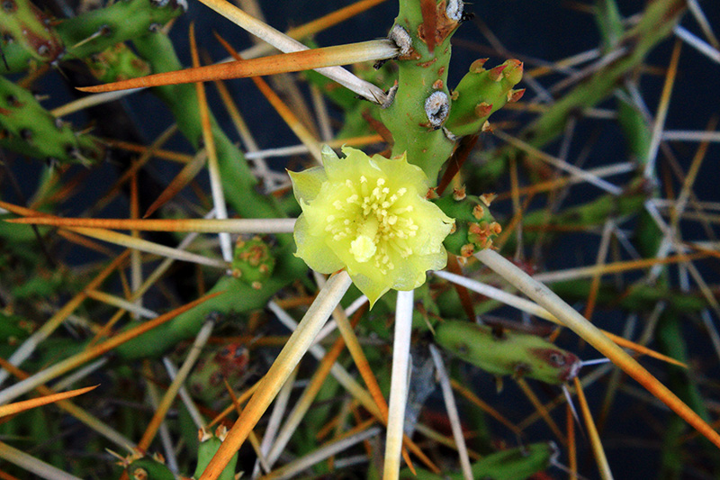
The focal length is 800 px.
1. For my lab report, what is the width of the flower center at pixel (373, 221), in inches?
0.4 in
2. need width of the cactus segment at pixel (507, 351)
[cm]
0.7 cm
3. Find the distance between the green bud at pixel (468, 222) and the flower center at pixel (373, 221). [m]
0.013 m
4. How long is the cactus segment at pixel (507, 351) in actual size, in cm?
2.2 cm
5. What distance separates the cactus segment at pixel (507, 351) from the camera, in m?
0.118 m
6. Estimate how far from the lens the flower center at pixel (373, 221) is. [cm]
9.0 cm
